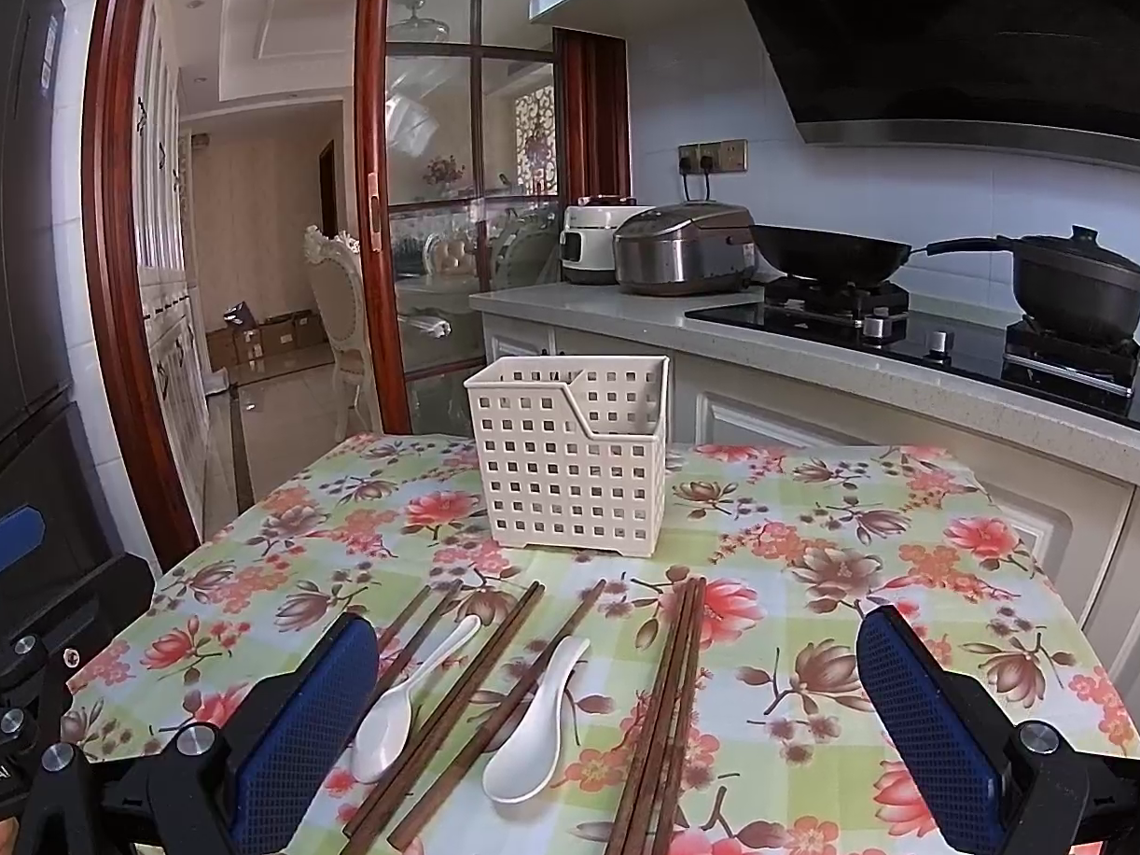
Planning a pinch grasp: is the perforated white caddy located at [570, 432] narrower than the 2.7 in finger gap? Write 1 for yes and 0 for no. 0
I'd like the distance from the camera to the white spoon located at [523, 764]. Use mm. 269 mm
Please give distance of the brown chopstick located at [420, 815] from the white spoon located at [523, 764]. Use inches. 2.5 in
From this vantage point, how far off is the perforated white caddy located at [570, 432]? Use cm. 43.2 cm
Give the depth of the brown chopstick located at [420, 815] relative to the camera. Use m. 0.244 m
